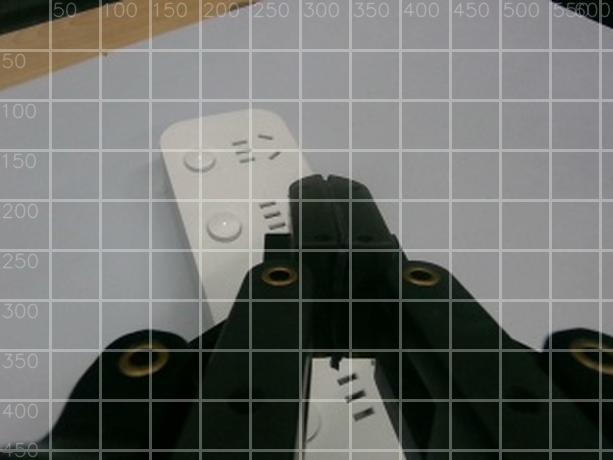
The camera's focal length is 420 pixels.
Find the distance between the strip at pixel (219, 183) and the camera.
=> 19.6 centimetres
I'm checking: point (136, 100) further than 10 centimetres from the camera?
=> Yes
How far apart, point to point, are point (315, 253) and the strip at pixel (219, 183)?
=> 12.4 centimetres
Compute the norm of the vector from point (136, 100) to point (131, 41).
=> 10.0 centimetres
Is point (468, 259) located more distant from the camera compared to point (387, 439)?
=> Yes
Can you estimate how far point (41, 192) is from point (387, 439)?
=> 21.0 centimetres
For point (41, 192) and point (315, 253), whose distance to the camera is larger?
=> Point (41, 192)
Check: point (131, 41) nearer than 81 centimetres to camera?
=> Yes
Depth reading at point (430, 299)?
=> 7.2 centimetres
